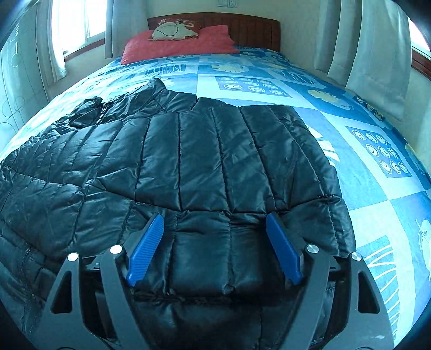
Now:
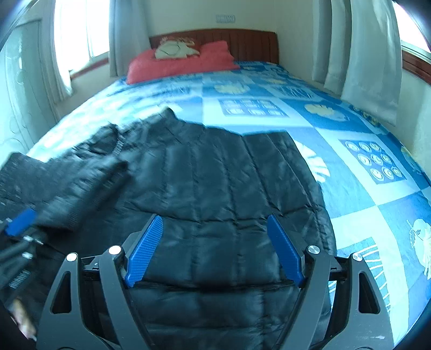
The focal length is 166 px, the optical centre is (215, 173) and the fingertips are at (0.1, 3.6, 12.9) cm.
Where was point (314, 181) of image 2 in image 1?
[328, 164]
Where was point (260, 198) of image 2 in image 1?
[261, 183]
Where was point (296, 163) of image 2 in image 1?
[306, 142]
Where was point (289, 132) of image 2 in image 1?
[295, 109]
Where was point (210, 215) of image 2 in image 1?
[196, 202]
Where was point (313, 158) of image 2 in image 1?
[321, 141]
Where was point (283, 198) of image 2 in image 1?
[290, 186]
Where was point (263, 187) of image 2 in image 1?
[265, 170]
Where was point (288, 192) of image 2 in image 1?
[296, 177]
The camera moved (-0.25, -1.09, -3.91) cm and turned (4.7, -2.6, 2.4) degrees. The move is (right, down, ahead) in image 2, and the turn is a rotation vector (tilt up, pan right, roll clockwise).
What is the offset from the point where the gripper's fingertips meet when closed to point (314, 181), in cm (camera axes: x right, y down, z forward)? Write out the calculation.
Same point in image 1: (328, 164)
Lens distortion: too large to triangulate
Estimated depth ~ 15.3 cm
Right of the camera ~ 10.5 cm
Down from the camera ~ 0.8 cm
Offset = (right, down, depth) - fingertips = (10.5, 0.8, 15.3) - (0.1, 3.6, 12.9) = (10.4, -2.8, 2.4) cm
Between the fingers? no
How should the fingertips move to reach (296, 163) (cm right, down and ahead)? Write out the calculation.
Same point in image 1: (306, 142)
Lens distortion: too large to triangulate
Estimated depth ~ 17.5 cm
Right of the camera ~ 9.4 cm
Down from the camera ~ -1.2 cm
Offset = (right, down, depth) - fingertips = (9.4, -1.2, 17.5) - (0.1, 3.6, 12.9) = (9.3, -4.8, 4.6) cm
Between the fingers? no
